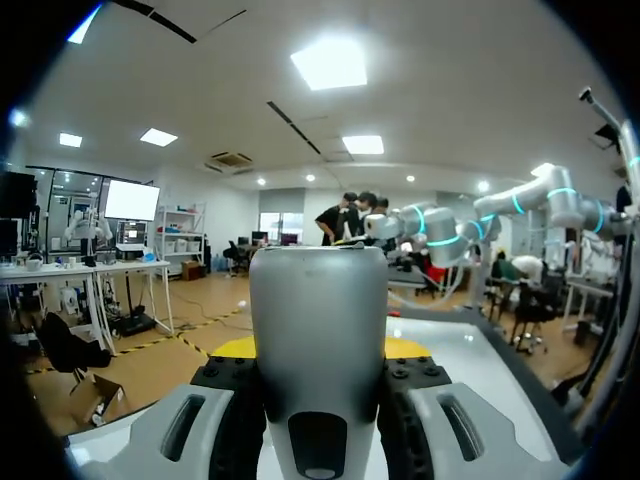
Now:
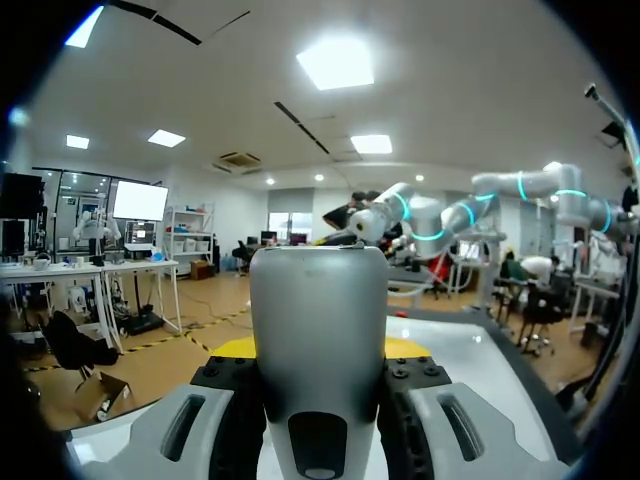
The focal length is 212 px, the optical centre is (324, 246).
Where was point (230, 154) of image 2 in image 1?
[221, 154]
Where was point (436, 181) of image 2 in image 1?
[427, 182]
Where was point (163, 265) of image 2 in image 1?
[155, 265]
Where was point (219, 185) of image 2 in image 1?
[210, 185]
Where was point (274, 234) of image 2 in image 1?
[265, 234]
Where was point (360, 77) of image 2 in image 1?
[354, 78]
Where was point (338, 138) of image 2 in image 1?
[330, 138]
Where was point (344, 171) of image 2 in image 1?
[335, 171]
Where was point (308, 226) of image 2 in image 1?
[299, 226]
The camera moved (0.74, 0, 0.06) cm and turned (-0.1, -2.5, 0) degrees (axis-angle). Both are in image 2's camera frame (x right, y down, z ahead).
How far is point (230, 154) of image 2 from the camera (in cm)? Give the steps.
Same point in image 1: (221, 154)
Lens distortion: too large to triangulate
Depth ≈ 360.0 cm
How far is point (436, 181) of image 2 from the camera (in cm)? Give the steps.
Same point in image 1: (427, 182)
Lens distortion: too large to triangulate
Depth ≈ 411.6 cm
